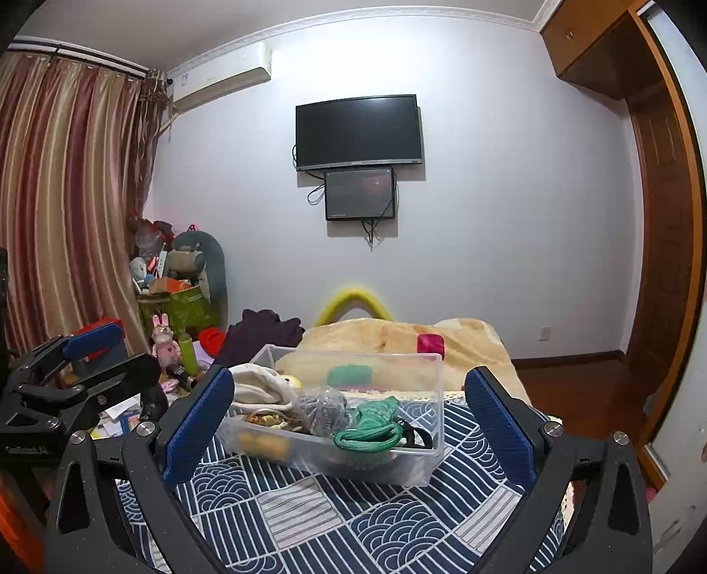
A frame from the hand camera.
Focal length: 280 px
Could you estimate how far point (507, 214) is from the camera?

1.43 meters

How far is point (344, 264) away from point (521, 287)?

1.11 meters

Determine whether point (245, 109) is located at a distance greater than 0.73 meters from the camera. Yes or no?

Yes

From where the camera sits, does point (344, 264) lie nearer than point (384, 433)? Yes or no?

No

